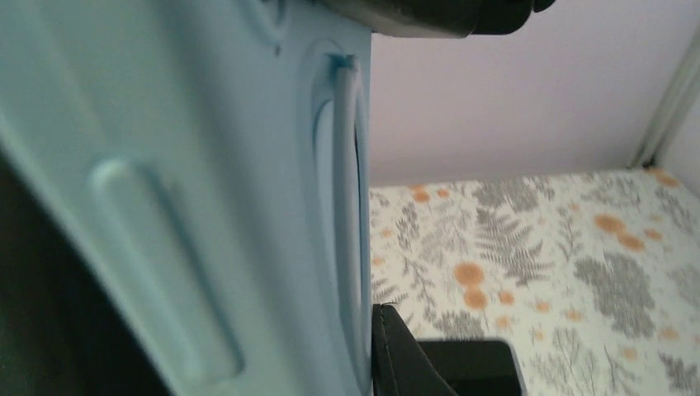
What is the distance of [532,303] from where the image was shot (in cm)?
45.1

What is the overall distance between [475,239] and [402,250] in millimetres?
112

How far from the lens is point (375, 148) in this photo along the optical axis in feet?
2.20

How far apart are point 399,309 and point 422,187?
25.3 cm

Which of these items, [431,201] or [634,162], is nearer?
[431,201]

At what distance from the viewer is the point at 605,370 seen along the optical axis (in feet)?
1.25

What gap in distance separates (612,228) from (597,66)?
257mm

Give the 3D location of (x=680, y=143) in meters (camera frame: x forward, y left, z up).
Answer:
(0.594, -0.557, 0.097)

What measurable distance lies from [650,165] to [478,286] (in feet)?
1.50

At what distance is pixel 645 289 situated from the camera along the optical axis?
0.45m

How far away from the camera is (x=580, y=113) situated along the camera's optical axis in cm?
60.7

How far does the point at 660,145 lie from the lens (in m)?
0.63

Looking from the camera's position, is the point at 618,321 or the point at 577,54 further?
the point at 577,54

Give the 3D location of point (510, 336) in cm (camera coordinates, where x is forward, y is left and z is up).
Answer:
(42.3, -19.1, -16.2)

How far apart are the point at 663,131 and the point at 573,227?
0.27 meters

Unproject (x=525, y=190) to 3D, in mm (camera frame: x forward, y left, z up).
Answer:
(610, -300, 19)

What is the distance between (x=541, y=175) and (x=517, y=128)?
0.13 meters

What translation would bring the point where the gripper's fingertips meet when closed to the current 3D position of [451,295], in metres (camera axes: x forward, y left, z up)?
(0.379, -0.132, -0.093)

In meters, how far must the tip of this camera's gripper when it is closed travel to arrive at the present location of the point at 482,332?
0.39

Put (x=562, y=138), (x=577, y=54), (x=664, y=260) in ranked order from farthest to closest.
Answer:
(x=562, y=138) > (x=577, y=54) > (x=664, y=260)

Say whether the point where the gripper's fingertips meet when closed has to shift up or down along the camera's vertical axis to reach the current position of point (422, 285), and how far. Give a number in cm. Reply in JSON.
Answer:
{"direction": "down", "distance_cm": 8.3}

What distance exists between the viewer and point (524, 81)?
57.5cm

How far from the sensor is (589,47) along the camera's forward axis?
1.763ft

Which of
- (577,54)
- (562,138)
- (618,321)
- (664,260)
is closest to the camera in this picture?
(618,321)

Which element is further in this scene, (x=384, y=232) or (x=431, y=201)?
(x=431, y=201)

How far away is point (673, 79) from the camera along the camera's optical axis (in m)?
0.56
